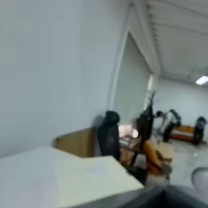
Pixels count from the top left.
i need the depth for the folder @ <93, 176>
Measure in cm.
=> About 43.3 cm from the camera.
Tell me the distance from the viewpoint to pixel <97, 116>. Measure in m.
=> Around 1.648 m.
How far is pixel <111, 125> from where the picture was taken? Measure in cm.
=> Estimated at 173.3 cm.
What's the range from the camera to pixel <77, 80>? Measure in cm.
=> Roughly 122.9 cm.
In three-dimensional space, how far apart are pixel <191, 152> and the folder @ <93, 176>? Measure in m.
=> It comes to 4.218 m.
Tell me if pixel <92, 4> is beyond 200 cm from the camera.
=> No.
